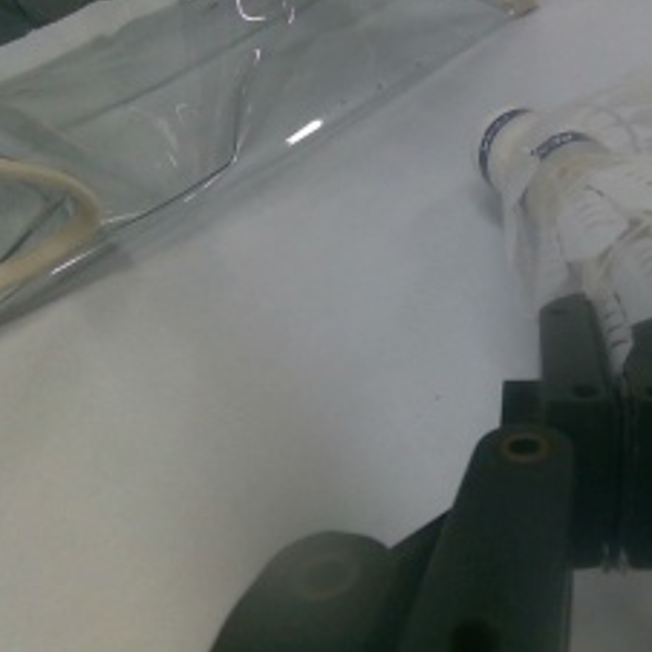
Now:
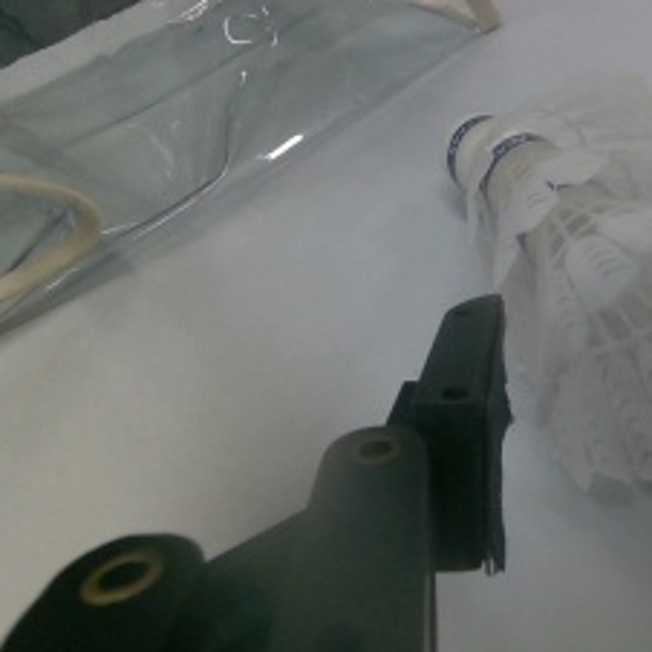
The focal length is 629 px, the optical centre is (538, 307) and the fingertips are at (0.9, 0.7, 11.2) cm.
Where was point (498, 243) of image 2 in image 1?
[538, 252]
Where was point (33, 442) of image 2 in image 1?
[17, 454]
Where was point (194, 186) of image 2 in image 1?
[201, 174]
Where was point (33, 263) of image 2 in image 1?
[26, 254]
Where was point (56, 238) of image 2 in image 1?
[51, 228]
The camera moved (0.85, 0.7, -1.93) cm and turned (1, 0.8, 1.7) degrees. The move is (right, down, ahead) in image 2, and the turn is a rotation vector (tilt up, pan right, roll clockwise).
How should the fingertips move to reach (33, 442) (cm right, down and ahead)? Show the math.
Same point in image 1: (17, 454)
Lens distortion: small
With the camera's turn undone = (17, 454) rotated by (-1, -0.8, -1.7) degrees = (4, 483)
Parallax in y = 483 - 442 = 41 px
Pixels from centre = 483 - 307 = 176 px
Depth = (focal length · move down - pixels from centre · move ahead) / parallax = (629 · 0.7 - 176 · (-1.93)) / 41 = (440.3 - (-339.68)) / 41 = 779.98 / 41 = 19.0 cm
Right of the camera ≈ -15.5 cm
Down from the camera ≈ 4.1 cm
From the fingertips = (right, down, depth) - fingertips = (-15.5, 4.1, 19.0) - (0.9, 0.7, 11.2) = (-16.4, 3.4, 7.8) cm
Would the fingertips close on that exact spot? no
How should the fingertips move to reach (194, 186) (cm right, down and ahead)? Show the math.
Same point in image 1: (201, 174)
Lens distortion: small
With the camera's turn undone = (201, 174) rotated by (-1, -0.8, -1.7) degrees = (187, 195)
Parallax in y = 195 - 186 = 9 px, too small to triangulate
Depth by eye ≈ 24.9 cm
Right of the camera = (x - centre x) · depth / focal length = (194 - 538) · 24.9 / 629 = -13.6 cm
Down from the camera = (y - centre y) · depth / focal length = (186 - 307) · 24.9 / 629 = -4.8 cm
From the fingertips = (right, down, depth) - fingertips = (-13.6, -4.8, 24.9) - (0.9, 0.7, 11.2) = (-14.5, -5.5, 13.7) cm
Would the fingertips close on that exact spot? no
